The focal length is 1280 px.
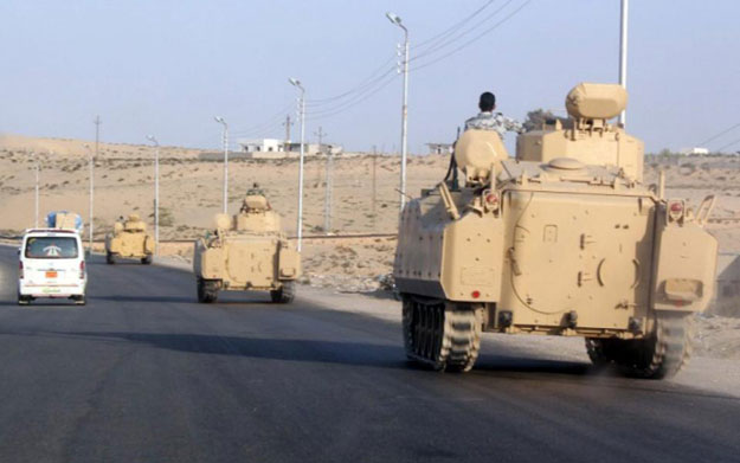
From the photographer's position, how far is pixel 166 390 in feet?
44.4

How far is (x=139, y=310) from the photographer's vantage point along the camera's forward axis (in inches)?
1216

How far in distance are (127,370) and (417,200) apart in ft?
14.0

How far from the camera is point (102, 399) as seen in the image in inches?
500

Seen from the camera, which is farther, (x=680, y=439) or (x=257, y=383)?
(x=257, y=383)

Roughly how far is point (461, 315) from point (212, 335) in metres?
8.42

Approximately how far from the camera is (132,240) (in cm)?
7100

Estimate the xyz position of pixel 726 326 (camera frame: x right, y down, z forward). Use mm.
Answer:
(7216, 1918, 25859)

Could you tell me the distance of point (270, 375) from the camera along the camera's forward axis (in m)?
15.0

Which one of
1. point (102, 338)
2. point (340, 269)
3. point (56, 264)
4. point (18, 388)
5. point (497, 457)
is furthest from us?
point (340, 269)

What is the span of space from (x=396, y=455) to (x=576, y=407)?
347cm

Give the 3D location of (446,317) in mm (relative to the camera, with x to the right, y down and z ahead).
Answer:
(885, 994, 14688)

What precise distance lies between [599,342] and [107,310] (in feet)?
53.7

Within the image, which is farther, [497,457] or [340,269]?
[340,269]

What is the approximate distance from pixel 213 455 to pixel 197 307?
2373 cm

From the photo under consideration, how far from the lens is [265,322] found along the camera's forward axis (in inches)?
1047

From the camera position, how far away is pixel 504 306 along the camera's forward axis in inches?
577

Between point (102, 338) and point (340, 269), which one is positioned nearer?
point (102, 338)

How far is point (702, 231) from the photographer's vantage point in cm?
1450

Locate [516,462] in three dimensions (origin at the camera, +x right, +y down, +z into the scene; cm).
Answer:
(106, 167, 923)

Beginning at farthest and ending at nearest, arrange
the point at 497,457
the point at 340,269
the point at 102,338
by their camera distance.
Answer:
the point at 340,269 > the point at 102,338 > the point at 497,457

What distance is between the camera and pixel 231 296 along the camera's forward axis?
40.5 m

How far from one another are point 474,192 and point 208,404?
4.75 metres
